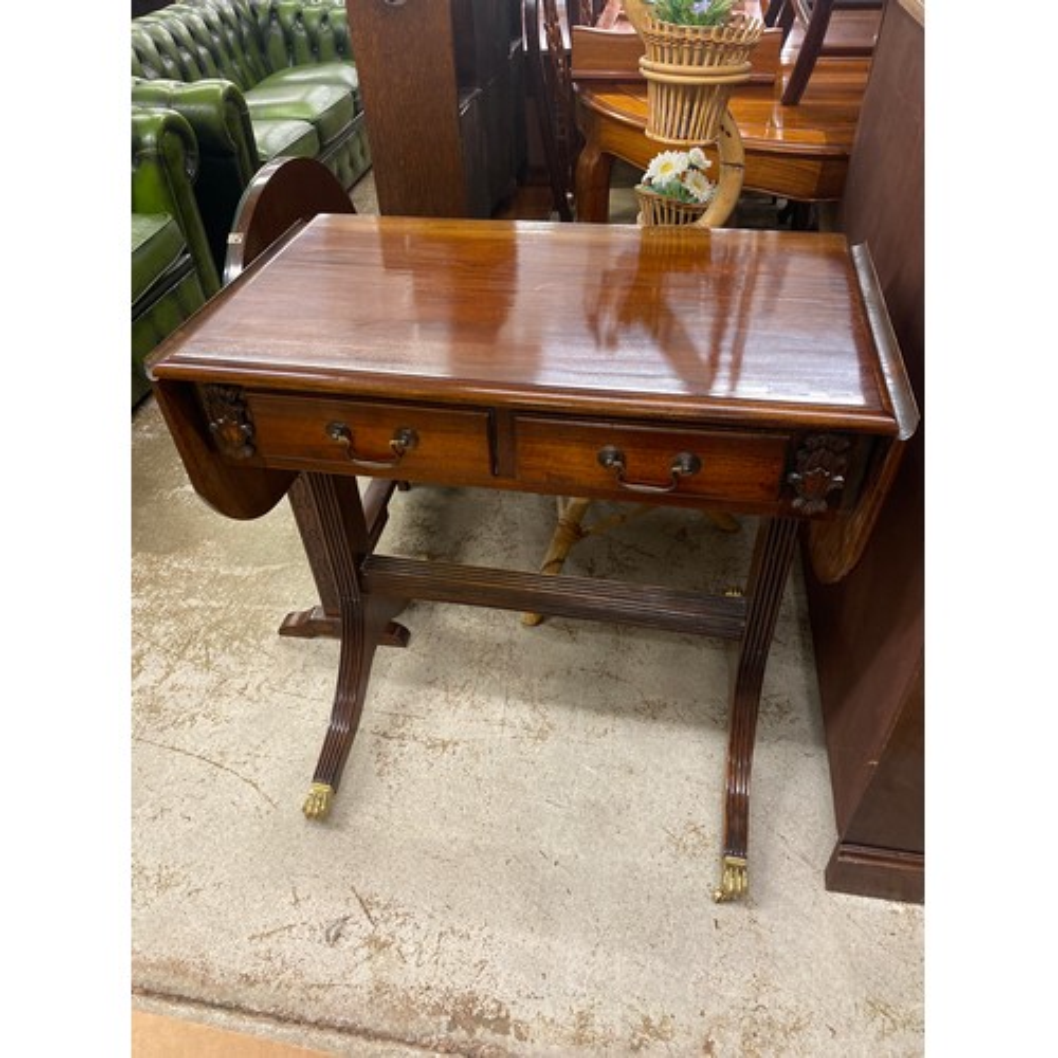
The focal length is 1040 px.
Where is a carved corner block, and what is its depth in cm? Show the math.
Position in the image: (819, 470)
Edges: (800, 513), (834, 434)
Span in pixels = √((834 − 800)² + (513 − 434)²) = 86 px
Real span ≈ 10.1 cm
Distance from the camera = focal length × real span ÷ span in pixels = 1040 × 10.1 ÷ 86 = 122.1 cm
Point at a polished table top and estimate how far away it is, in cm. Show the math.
Position in the image: (553, 318)
Edges: (166, 343), (870, 331)
Span in pixels = √((870 − 166)² + (343 − 331)²) = 704 px
Real span ≈ 90.8 cm
Distance from the camera = focal length × real span ÷ span in pixels = 1040 × 90.8 ÷ 704 = 134.1 cm
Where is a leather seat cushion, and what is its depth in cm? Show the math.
Position in the image: (303, 106)
Edges: (246, 94), (354, 115)
Span in pixels = √((354 − 246)² + (115 − 94)²) = 110 px
Real span ≈ 42.4 cm
Distance from the camera = focal length × real span ÷ span in pixels = 1040 × 42.4 ÷ 110 = 400.9 cm
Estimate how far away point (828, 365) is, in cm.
124.3
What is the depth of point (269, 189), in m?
1.571
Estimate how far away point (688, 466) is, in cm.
125.5
